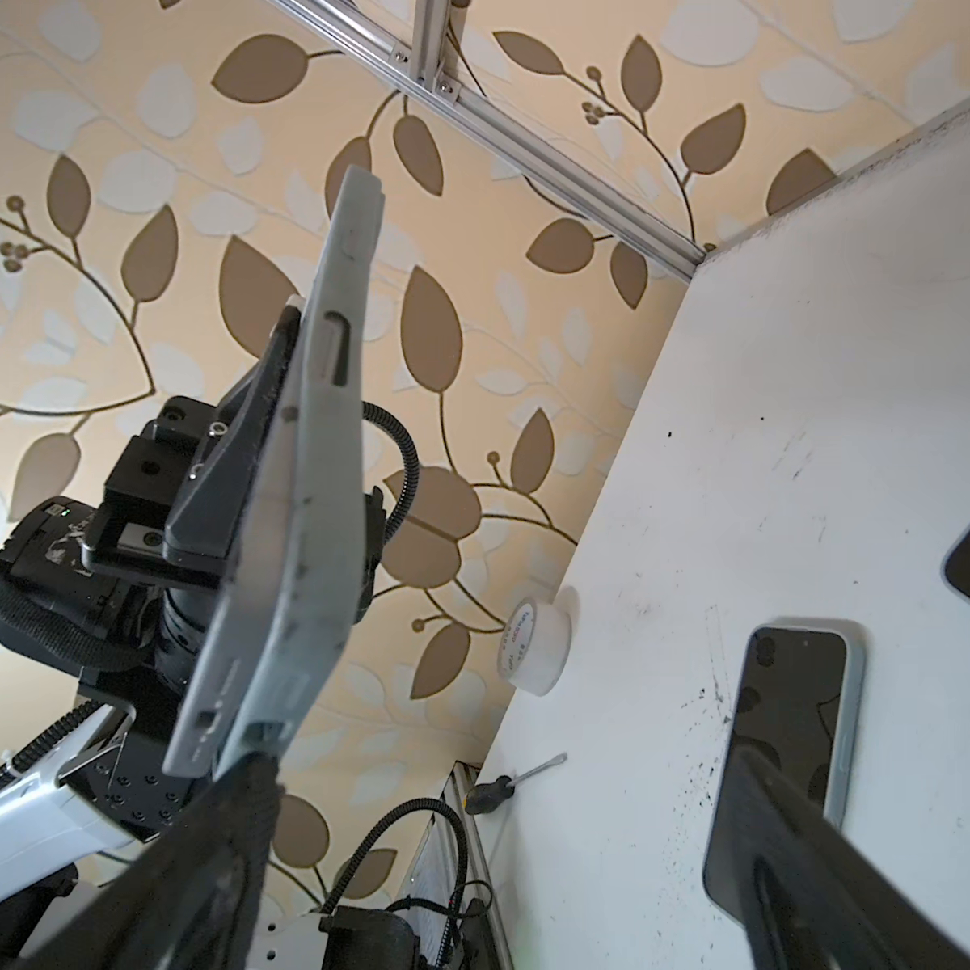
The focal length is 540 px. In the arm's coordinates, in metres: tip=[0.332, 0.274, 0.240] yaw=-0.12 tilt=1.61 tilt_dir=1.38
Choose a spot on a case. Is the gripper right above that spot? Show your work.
Case: at (289, 504)
Spot straight below the gripper: (492, 782)
Error right in the image ≈ 0.028 m (measured in the arm's xy plane; from this camera angle, the point appears left of the landing spot)
Error up in the image ≈ 0.002 m
Image right, in the arm's axes = (cos(yaw), sin(yaw)) = (cos(-0.12), sin(-0.12)) = (0.993, -0.120)
Image up, in the arm's axes = (-sin(yaw), cos(yaw)) = (0.120, 0.993)
Move = error right × image right + error up × image up = 0.028 × (0.993, -0.120) + 0.002 × (0.120, 0.993) = (0.028, -0.001) m
New position = tip + move = (0.332, 0.274) + (0.028, -0.001) = (0.360, 0.273) m
Length of the move = √(0.028² + (-0.001)²) = 0.028 m
Lined up (within 0.02 m)? 0.028 ≥ 0.02, so no
